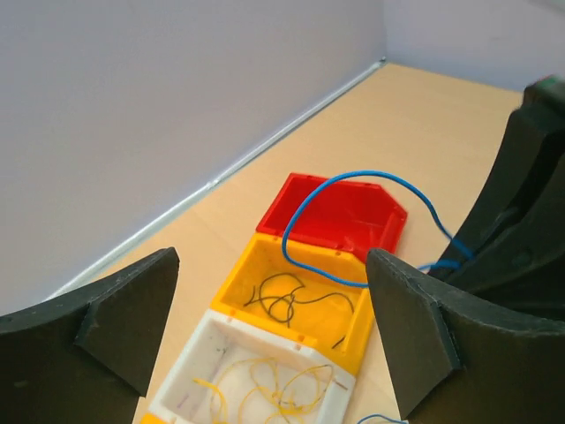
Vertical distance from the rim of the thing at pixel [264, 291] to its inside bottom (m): 0.074
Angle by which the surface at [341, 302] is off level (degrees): 4
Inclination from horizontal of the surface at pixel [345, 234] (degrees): 1
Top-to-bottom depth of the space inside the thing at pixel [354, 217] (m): 0.077
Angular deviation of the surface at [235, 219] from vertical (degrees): 90
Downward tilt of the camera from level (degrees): 45
